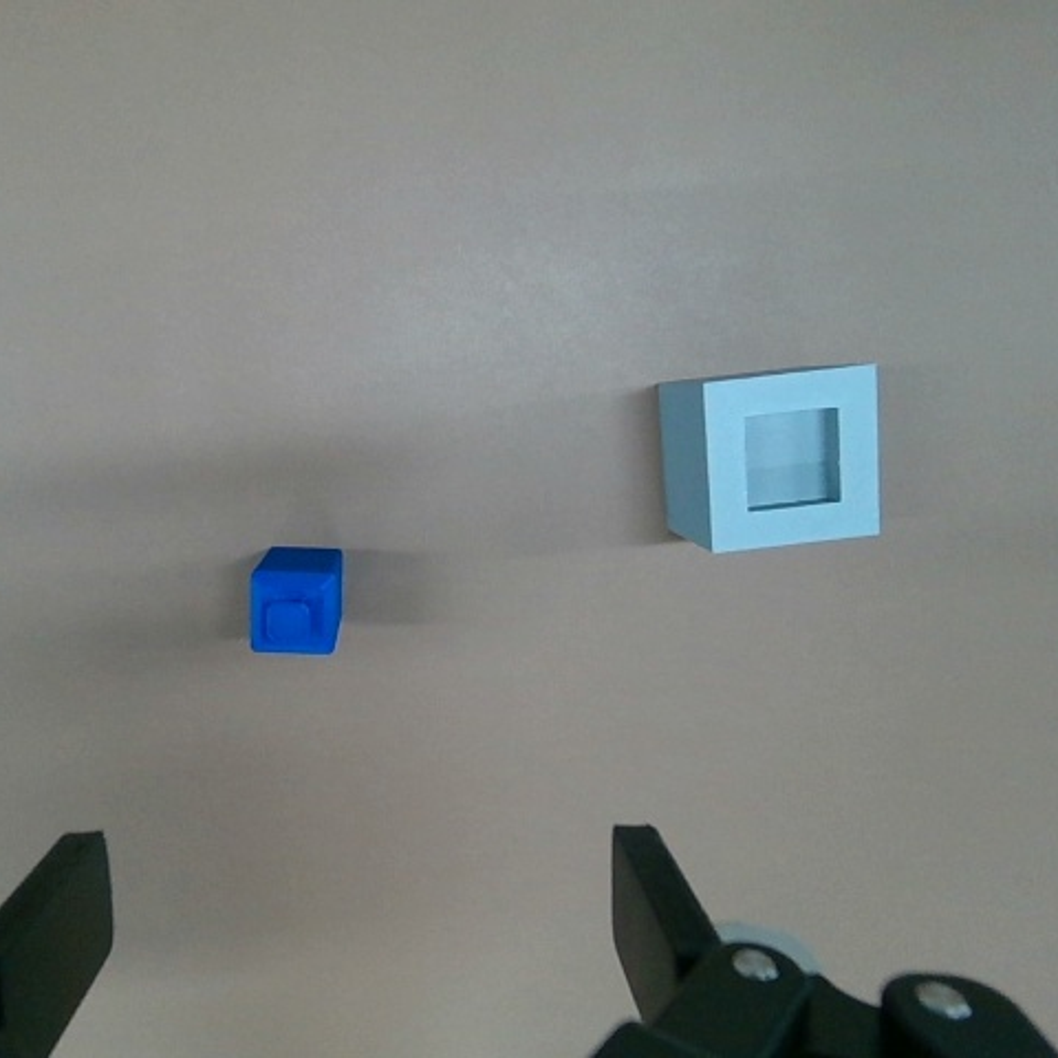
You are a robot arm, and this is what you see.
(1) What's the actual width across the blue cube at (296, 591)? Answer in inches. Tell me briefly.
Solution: Roughly 1.9 inches.
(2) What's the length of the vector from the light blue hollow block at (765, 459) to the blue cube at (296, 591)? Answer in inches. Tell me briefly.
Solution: About 10.3 inches apart.
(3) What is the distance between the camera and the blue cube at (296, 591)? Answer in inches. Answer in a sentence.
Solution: It's roughly 17.9 inches from the lens.
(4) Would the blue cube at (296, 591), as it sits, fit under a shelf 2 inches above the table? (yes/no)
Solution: no
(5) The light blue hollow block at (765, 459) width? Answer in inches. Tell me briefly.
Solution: Looks like 4.4 inches.
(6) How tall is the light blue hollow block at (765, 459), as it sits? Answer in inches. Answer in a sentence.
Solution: I'd say 3.1 inches.
